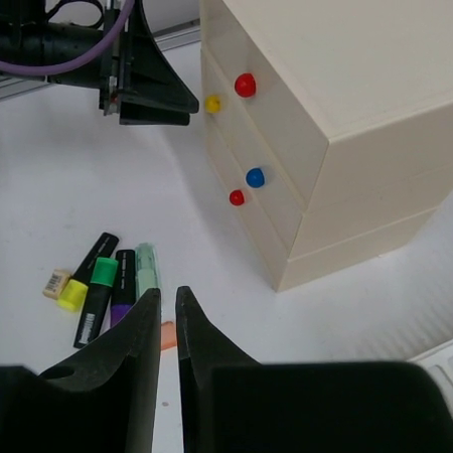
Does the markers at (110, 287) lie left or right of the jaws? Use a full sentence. To line up with the markers at (110, 287), the gripper must shift left.
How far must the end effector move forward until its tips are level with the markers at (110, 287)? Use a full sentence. Counting only the direction the gripper points, the markers at (110, 287) is ahead of the jaw tips by 17.0 cm.
